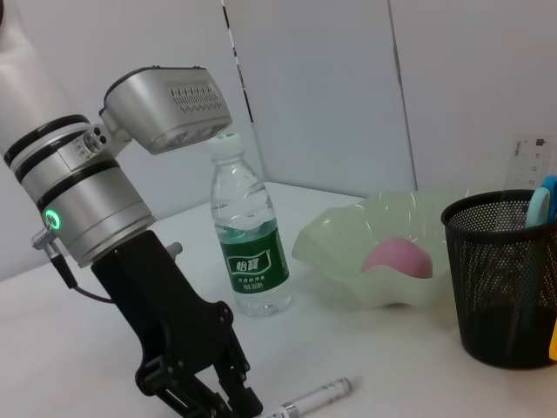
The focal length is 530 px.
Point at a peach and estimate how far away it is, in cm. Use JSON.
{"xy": [396, 258], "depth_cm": 46.8}
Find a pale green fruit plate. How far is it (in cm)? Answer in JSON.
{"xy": [339, 252], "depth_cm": 57.2}
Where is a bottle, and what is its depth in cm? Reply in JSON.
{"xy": [248, 252], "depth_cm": 49.1}
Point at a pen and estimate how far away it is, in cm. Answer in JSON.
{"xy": [318, 400], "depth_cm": 37.8}
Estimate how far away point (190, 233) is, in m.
0.828
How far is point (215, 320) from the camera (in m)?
0.333
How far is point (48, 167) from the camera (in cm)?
30.4
